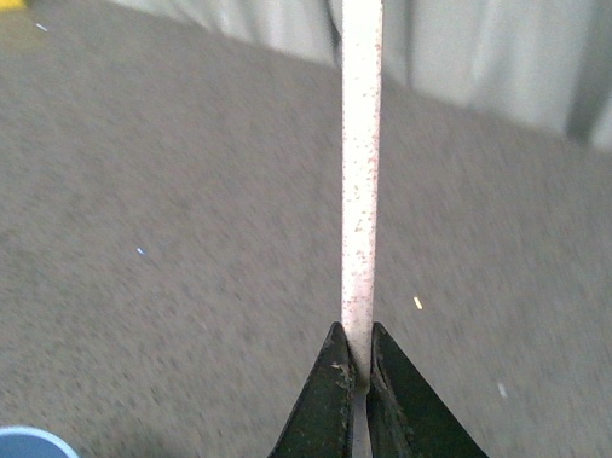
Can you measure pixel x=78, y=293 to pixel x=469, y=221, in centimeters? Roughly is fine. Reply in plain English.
Measured point to point, pixel x=78, y=293 and pixel x=469, y=221 are 30 centimeters apart.
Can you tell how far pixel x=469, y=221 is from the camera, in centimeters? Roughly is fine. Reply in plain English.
Pixel x=469, y=221 sits 38 centimeters from the camera.
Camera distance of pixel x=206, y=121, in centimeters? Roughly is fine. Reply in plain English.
Seen from the camera, pixel x=206, y=121 lies at a depth of 48 centimeters.
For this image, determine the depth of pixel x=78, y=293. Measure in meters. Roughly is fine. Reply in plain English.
Pixel x=78, y=293 is at a depth of 0.36 meters.
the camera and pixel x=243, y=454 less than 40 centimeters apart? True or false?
true
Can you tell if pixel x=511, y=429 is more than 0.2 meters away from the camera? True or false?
true
